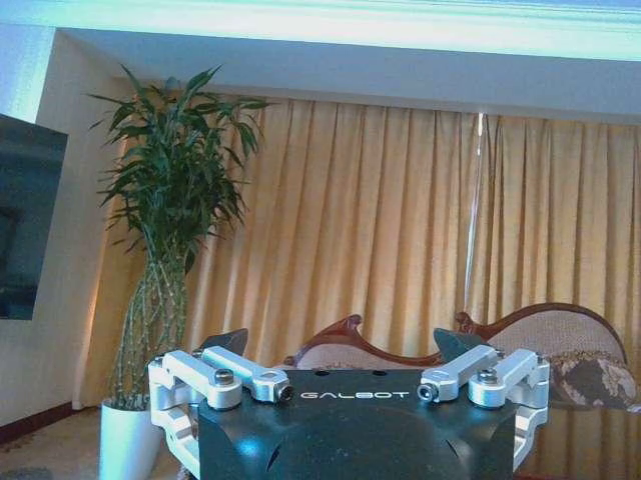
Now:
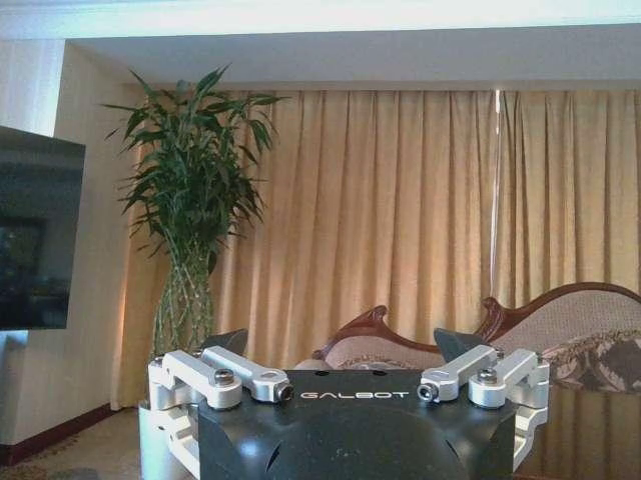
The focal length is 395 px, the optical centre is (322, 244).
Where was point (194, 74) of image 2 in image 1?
[185, 73]
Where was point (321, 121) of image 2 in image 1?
[308, 130]
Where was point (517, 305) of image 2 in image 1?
[489, 321]
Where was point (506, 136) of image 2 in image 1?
[486, 158]
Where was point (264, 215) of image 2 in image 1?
[246, 218]
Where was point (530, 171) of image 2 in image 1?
[508, 193]
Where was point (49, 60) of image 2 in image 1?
[37, 46]
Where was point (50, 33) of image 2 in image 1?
[41, 20]
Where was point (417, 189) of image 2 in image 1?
[398, 203]
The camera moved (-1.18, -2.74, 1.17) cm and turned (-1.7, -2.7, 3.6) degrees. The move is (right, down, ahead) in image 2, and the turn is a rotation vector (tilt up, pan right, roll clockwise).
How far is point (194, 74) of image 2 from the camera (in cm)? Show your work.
In image 1: (185, 73)
Lens distortion: small
With the camera's turn undone = (185, 73) rotated by (1.7, 2.7, -3.6) degrees = (193, 70)
Shift in y = 70 - 74 = -4 px, too small to triangulate
Estimated depth ≈ 251.6 cm
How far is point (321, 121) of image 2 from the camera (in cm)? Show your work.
In image 1: (308, 130)
Lens distortion: small
With the camera's turn undone = (308, 130) rotated by (1.7, 2.7, -3.6) degrees = (319, 118)
Shift in y = 118 - 121 = -3 px, too small to triangulate
Estimated depth ≈ 276.5 cm
